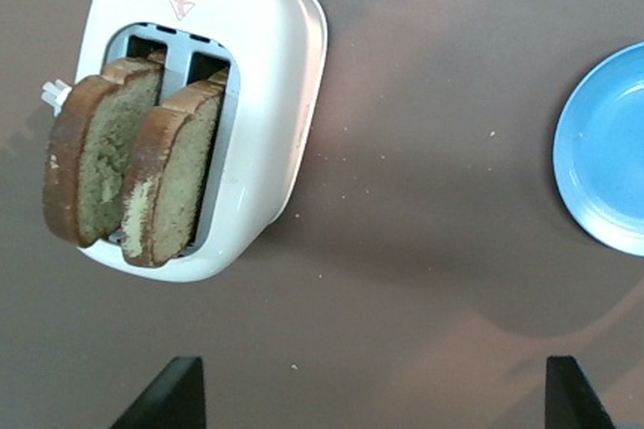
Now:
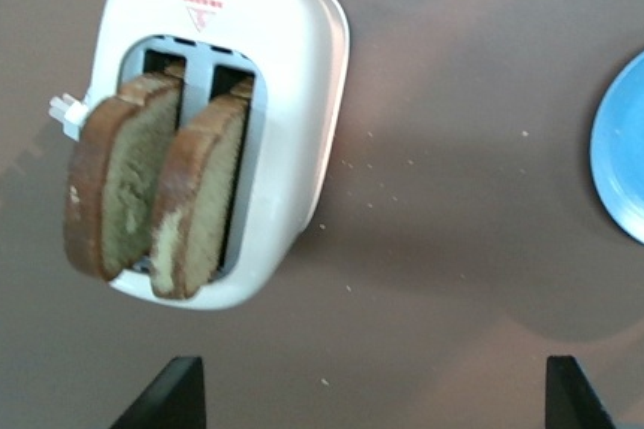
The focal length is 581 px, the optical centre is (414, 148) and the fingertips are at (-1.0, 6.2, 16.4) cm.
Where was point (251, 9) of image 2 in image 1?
[230, 2]
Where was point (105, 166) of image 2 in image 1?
[83, 137]
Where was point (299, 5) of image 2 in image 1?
out of view
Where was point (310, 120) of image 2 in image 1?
[281, 108]
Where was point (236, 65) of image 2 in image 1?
[213, 53]
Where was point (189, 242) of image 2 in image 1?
[157, 211]
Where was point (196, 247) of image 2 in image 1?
[165, 217]
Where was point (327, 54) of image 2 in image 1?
[301, 47]
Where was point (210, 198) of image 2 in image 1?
[182, 173]
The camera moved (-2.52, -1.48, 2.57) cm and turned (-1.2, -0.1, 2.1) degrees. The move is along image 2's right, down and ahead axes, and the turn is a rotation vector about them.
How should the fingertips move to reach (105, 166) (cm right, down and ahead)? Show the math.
Same point in image 1: (83, 137)
Lens distortion: small
Corrected for the turn = (83, 137) rotated by (1.2, 0.1, -2.1) degrees = (84, 137)
Disparity in y = 137 - 166 = -29 px
Pixels from centre = 137 - 148 = -11 px
Depth = (focal length * move down - pixels from centre * move ahead) / disparity = (581 * (-1.48) - (-11) * 2.57) / (-29) = (-859.88 - (-28.27)) / (-29) = -831.61 / (-29) = 28.7 cm
Right of the camera = (x - centre x) * depth / focal length = (105 - 414) * 28.7 / 581 = -15.3 cm
Down from the camera = (y - centre y) * depth / focal length = (166 - 148) * 28.7 / 581 = 0.9 cm
Offset = (right, down, depth) - fingertips = (-15.3, 0.9, 28.7) - (-1.0, 6.2, 16.4) = (-14.3, -5.3, 12.3) cm
Is that point where the fingertips would close? no
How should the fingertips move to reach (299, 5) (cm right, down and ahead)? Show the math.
Same point in image 1: out of view, so can't triangulate
Depth by eye ≈ 34.1 cm
Right of the camera = (x - centre x) * depth / focal length = (299 - 414) * 34.1 / 581 = -6.7 cm
Down from the camera = (y - centre y) * depth / focal length = (5 - 148) * 34.1 / 581 = -8.4 cm
Offset = (right, down, depth) - fingertips = (-6.7, -8.4, 34.1) - (-1.0, 6.2, 16.4) = (-5.7, -14.6, 17.7) cm
Is that point where the fingertips would close? no
